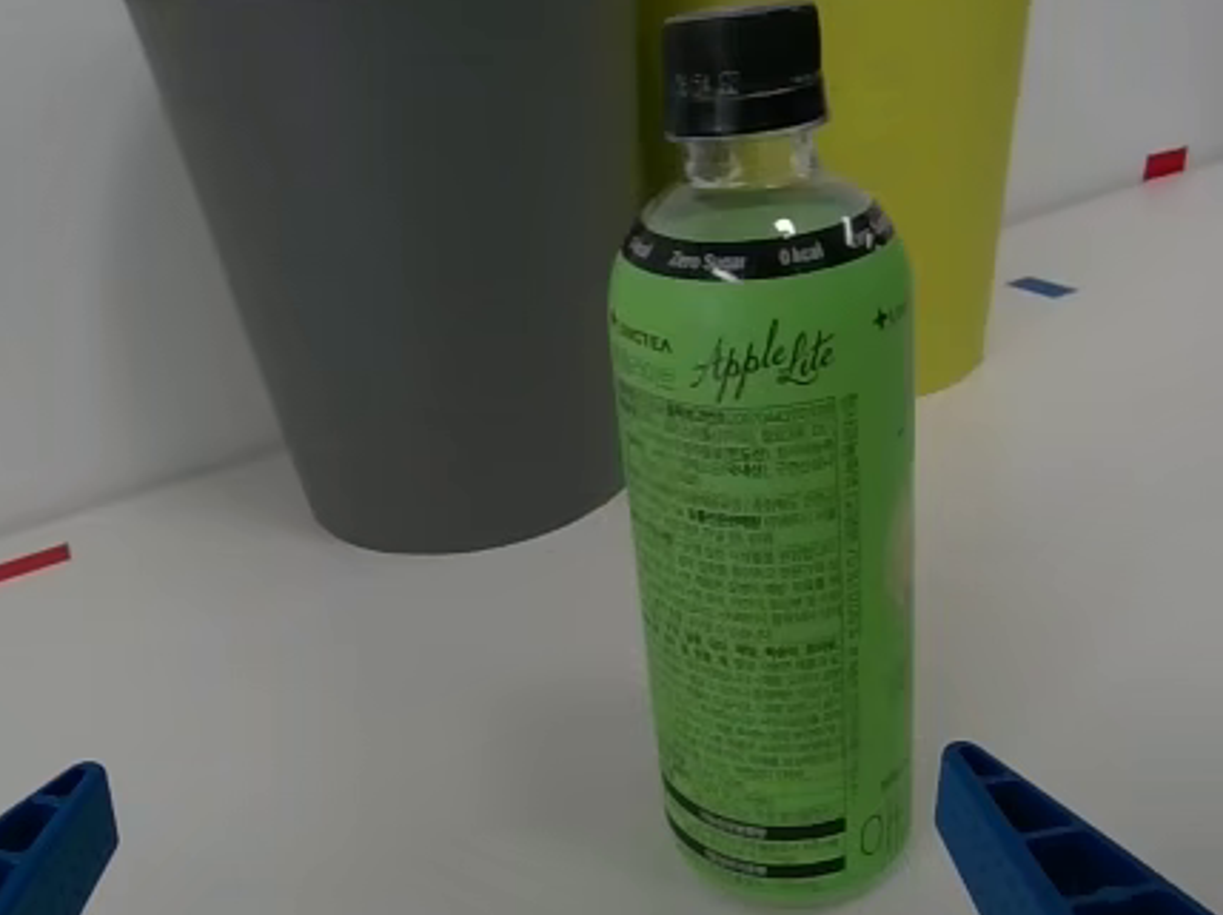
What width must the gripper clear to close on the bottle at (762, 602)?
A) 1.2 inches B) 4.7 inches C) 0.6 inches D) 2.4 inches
D)
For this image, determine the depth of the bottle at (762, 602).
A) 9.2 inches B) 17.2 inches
A)
